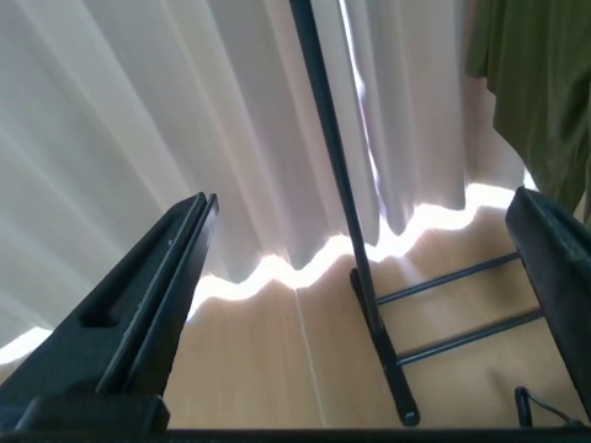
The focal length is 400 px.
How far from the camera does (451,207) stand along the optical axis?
1023 millimetres

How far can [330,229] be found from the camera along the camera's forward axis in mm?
1019

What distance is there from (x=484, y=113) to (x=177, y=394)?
0.951 meters

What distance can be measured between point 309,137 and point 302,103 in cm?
7.7

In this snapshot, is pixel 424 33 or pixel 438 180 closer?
pixel 424 33

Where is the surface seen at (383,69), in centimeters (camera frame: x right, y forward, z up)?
(16.7, 74.1, 28.8)

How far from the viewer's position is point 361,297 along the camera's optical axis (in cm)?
94.8

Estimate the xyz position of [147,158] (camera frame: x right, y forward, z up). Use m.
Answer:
(-0.275, 0.773, 0.119)

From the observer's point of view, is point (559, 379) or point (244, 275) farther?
point (244, 275)

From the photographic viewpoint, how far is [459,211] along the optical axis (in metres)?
1.031

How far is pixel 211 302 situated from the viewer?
1.085 m

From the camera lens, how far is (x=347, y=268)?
103.5 cm

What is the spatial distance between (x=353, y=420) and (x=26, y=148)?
781 mm

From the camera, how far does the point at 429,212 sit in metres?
1.035

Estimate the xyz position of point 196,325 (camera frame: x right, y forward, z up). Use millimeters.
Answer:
(-254, 1060, -269)

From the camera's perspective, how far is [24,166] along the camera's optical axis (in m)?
0.742

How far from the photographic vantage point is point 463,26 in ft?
2.362

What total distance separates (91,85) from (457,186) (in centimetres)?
80.7

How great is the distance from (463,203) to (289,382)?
0.617 m

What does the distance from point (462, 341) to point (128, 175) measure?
77.1cm
